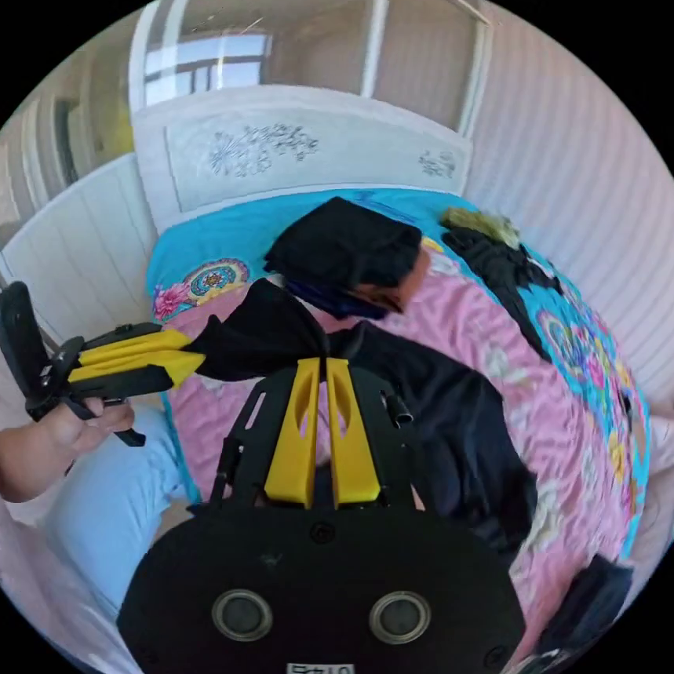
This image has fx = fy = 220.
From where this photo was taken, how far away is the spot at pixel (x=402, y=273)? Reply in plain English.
From the viewpoint of this photo, the spot at pixel (x=402, y=273) is 43.0 centimetres away.
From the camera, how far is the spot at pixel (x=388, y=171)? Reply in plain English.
From where the picture was taken, the spot at pixel (x=388, y=171) is about 99.2 centimetres away.
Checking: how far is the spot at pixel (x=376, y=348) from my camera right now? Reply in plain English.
From where the picture was taken, the spot at pixel (x=376, y=348) is about 41.1 centimetres away.
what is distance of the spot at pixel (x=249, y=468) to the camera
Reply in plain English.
The spot at pixel (x=249, y=468) appears at a camera distance of 5.9 centimetres.
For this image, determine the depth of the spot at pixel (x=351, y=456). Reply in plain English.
The spot at pixel (x=351, y=456) has a depth from the camera of 6.5 centimetres.
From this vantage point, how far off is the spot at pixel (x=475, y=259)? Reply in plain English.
In camera coordinates, the spot at pixel (x=475, y=259) has a depth of 71.8 centimetres.
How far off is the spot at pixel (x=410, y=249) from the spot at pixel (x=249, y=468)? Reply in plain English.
The actual distance between the spot at pixel (x=249, y=468) and the spot at pixel (x=410, y=249) is close to 55.5 centimetres.
